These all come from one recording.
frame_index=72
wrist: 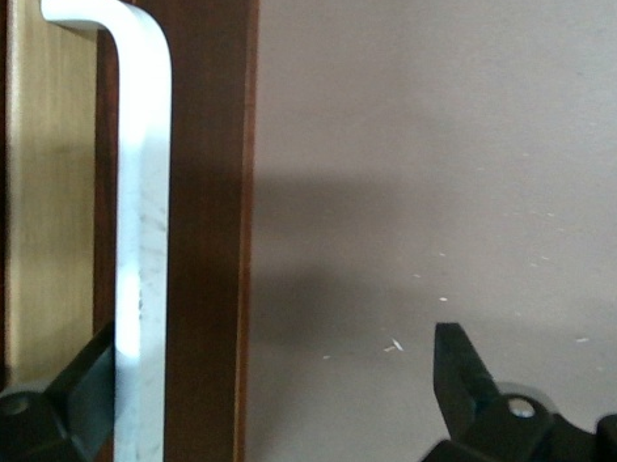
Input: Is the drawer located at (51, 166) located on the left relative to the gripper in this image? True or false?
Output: true
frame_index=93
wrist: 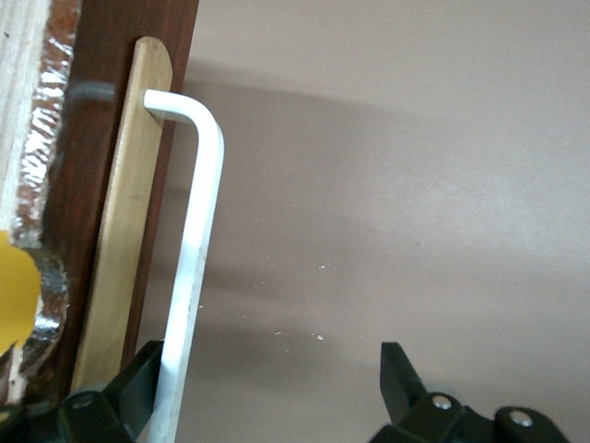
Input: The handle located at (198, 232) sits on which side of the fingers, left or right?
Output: Left.
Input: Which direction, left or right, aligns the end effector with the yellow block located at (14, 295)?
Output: I'd say left.
